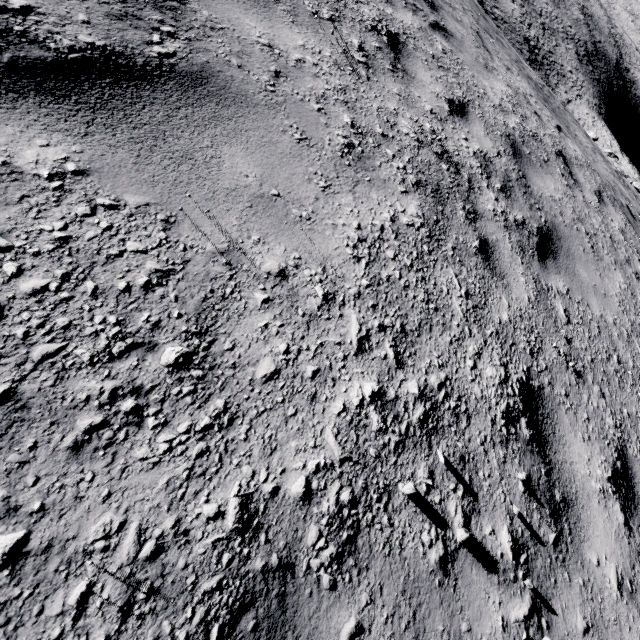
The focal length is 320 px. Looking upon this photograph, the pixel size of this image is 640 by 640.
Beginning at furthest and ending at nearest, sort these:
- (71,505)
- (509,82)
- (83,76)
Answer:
(509,82), (83,76), (71,505)

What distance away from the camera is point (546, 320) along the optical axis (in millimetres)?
2812

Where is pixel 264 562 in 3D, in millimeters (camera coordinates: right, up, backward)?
(-184, -805, -1062)

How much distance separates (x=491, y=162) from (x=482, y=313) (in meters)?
2.40

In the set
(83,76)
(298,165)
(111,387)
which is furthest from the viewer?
(298,165)

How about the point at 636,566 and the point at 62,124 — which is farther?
the point at 636,566

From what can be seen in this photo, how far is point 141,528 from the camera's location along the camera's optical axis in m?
0.94

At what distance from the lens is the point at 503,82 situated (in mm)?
6188

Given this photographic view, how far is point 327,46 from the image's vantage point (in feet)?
9.07

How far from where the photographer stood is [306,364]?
1.44 m

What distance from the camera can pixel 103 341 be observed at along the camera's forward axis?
1082mm

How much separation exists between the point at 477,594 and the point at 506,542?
0.33m

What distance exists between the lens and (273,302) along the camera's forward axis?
1.48 meters

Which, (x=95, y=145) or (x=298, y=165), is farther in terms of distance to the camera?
(x=298, y=165)

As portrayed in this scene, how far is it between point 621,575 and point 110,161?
3.56 m

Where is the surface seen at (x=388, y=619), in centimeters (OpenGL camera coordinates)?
(25, -111, -119)

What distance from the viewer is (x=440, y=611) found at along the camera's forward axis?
4.25 feet

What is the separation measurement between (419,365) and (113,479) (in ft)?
4.80

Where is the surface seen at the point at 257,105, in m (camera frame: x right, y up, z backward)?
(-0.39, 1.33, -1.98)

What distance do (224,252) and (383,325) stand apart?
92cm

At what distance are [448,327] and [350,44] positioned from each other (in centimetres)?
287

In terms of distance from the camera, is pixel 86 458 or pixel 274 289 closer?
pixel 86 458

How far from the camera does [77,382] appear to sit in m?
1.00
